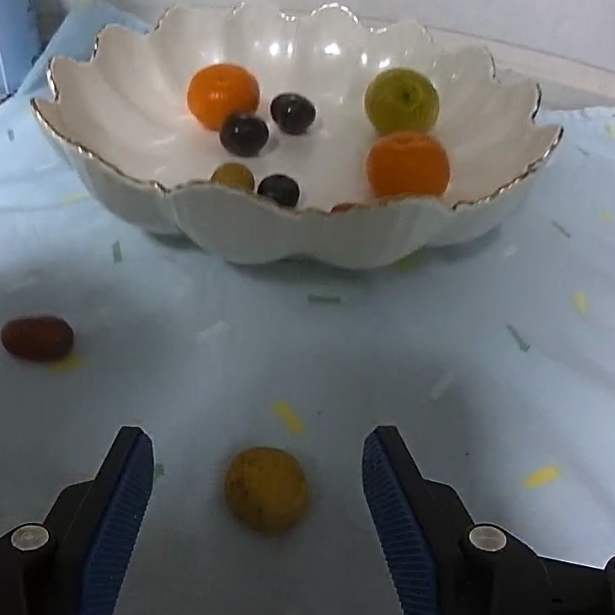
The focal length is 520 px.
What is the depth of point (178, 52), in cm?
34.4
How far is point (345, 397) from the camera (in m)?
0.192
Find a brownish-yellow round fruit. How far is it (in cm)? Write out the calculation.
Location: (266, 491)
Edges: (224, 491), (308, 491)
Size in pixels = 308 − 224 = 84 px
Real size ≈ 2.6 cm
Distance from the camera = focal length × real size / size in pixels = 520 × 2.6 / 84 = 16.1 cm
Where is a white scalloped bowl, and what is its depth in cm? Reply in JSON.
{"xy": [116, 119], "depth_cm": 29.8}
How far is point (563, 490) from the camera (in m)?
0.159
